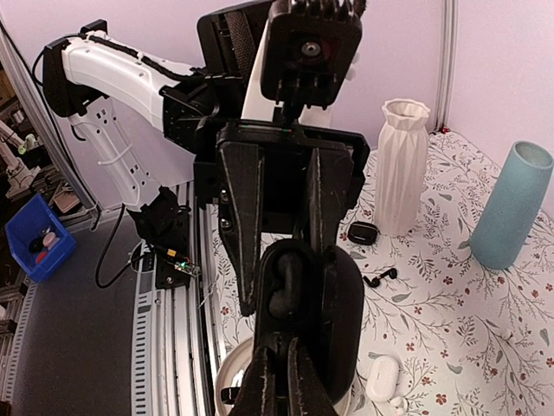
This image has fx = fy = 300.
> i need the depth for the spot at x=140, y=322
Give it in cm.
46 cm
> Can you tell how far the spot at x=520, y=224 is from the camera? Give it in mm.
343 mm
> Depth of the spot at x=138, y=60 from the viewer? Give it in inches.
10 in
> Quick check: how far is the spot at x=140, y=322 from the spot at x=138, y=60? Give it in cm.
43 cm
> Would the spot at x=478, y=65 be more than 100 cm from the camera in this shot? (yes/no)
no
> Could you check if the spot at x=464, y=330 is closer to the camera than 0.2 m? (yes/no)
no
